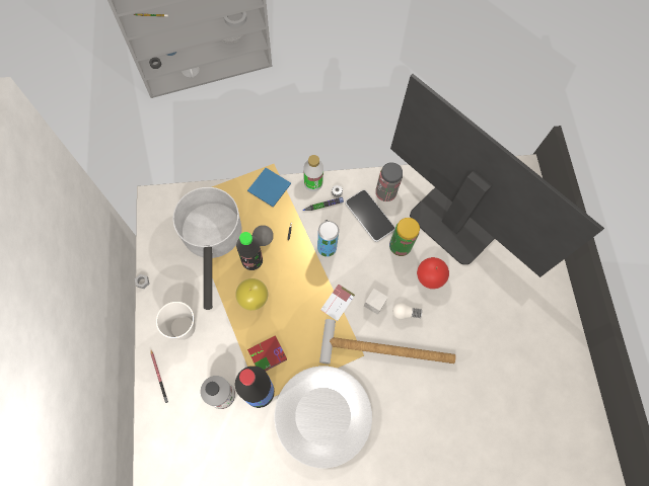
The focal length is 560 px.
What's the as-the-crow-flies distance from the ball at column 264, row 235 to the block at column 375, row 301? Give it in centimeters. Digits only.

34

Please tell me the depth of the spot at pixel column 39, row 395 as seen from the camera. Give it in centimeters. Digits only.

112

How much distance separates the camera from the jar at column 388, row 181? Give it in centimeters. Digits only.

147

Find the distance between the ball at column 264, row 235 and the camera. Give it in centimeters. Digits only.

148

